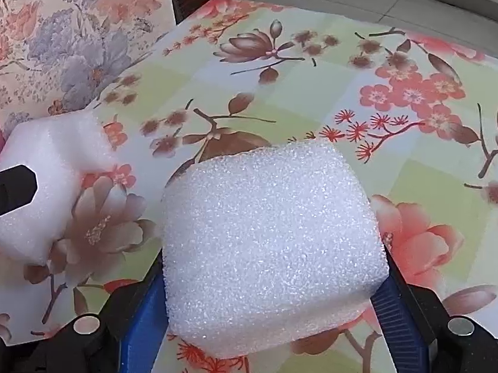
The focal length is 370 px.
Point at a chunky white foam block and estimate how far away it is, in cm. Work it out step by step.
Pixel: (273, 249)
Opposite edges: (164, 271), (376, 222)
Size in the image = sqrt((376 - 164)^2 + (271 - 222)^2) = 218 px
True size: about 6.2 cm
Depth = focal length * true size / size in the image = 370 * 6.2 / 218 = 10.5 cm
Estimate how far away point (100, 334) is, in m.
0.068
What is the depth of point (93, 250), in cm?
19.6
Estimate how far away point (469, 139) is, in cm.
20.1
